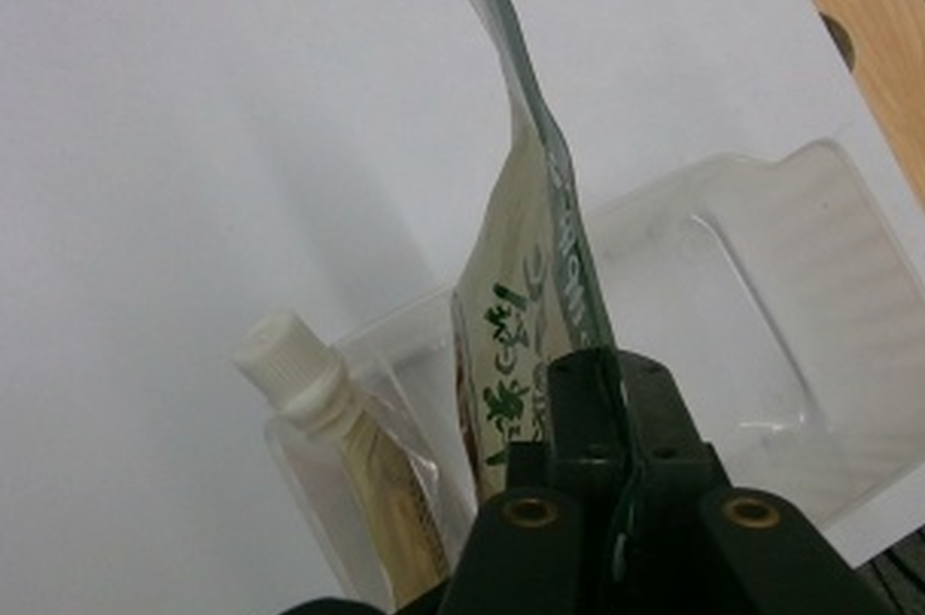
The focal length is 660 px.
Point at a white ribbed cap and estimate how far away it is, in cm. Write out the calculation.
Location: (284, 360)
Endpoints: (271, 401), (325, 347)
Apparent size = √((325 - 271)² + (401 - 347)²) = 76 px
Real size ≈ 1.6 cm
Depth = focal length × real size / apparent size = 660 × 1.6 / 76 = 13.9 cm
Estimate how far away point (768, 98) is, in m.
0.352
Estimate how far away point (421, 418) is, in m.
0.305
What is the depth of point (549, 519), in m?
0.074
